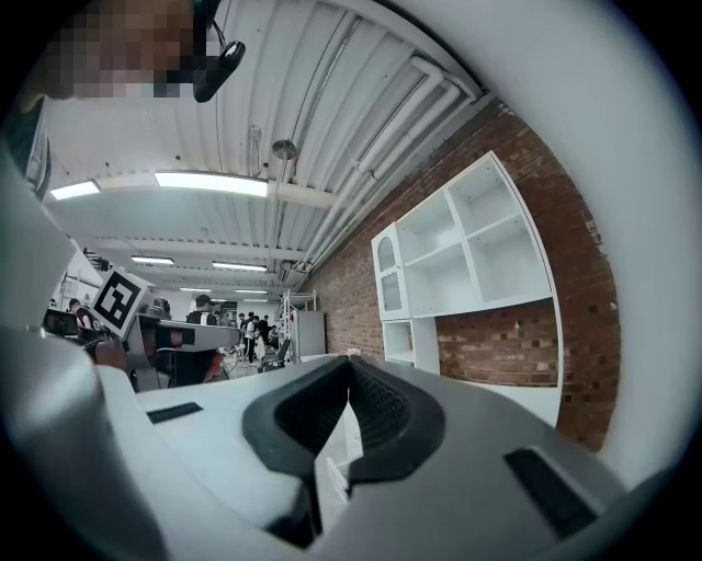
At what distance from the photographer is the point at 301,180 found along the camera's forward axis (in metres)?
1.785

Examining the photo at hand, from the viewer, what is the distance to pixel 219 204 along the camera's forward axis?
189.7 cm

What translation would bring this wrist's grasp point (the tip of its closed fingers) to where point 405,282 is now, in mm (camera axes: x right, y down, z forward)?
(334, -12, 854)

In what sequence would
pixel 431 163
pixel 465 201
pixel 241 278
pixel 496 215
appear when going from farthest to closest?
pixel 241 278, pixel 431 163, pixel 465 201, pixel 496 215

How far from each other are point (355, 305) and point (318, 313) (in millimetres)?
1146

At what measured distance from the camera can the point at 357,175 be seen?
1.354 m

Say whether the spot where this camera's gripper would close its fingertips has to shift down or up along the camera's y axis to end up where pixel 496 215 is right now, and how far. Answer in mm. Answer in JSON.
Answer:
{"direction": "up", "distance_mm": 371}

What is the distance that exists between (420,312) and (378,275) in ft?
1.344

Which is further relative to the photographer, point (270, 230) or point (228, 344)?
point (270, 230)

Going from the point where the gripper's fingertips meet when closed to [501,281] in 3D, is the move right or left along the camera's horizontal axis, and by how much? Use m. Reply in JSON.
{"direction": "right", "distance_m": 0.767}

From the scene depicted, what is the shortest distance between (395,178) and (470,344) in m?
1.498

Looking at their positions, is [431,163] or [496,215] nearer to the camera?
[496,215]

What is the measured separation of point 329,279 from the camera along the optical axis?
3036 mm

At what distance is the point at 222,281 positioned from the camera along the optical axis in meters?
3.967

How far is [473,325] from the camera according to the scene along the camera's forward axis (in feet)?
2.733

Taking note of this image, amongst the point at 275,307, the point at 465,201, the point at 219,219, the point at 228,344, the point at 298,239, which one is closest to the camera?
the point at 228,344

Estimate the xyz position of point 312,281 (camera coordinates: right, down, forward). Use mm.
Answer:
(-987, 146, 4128)

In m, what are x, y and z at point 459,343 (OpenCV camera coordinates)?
(0.692, 0.437, 0.900)

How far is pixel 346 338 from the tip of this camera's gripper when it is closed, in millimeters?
2383

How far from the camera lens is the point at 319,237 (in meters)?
2.336

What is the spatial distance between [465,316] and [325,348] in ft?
8.265

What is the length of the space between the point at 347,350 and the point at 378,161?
2.328 metres

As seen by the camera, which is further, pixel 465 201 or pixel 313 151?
pixel 313 151

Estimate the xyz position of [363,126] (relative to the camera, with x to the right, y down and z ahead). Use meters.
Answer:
(0.120, -1.394, 1.229)

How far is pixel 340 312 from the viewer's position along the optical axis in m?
2.526

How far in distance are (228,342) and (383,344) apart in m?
1.621

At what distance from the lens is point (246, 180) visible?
1221 mm
